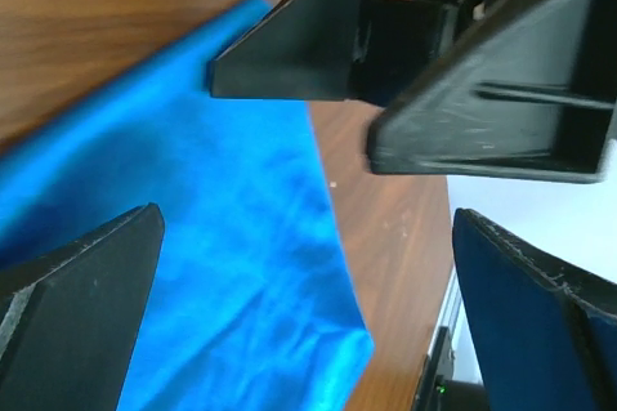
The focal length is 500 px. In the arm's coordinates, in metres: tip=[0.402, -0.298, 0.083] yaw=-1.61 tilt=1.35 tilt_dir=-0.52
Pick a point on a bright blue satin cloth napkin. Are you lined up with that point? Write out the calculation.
Bright blue satin cloth napkin: pixel (254, 348)
Going straight down, the gripper lands at: (139, 221)
Error right in the image: about 0.081 m
Error up in the image: about -0.057 m
Image right, in the arm's axes = (cos(yaw), sin(yaw)) = (cos(-1.61), sin(-1.61)) = (-0.039, -0.999)
Image up, in the arm's axes = (-sin(yaw), cos(yaw)) = (0.999, -0.039)
Move = error right * image right + error up * image up = 0.081 * (-0.039, -0.999) + (-0.057) * (0.999, -0.039) = (-0.060, -0.079) m
Goal = tip + move = (0.402, -0.298) + (-0.060, -0.079) = (0.342, -0.377) m
Length of the move = sqrt((-0.060)^2 + (-0.079)^2) = 0.099 m
Lined up (within 0.02 m)? 0.099 >= 0.02, so no
